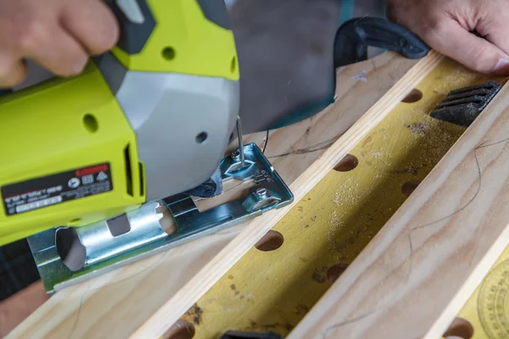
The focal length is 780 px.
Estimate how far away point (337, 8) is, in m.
0.64
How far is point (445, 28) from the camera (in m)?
0.63
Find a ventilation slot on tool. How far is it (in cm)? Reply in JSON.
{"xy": [128, 170], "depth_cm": 47.0}
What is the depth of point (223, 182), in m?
0.54
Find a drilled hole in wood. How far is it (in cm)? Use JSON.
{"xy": [270, 241], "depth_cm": 52.2}
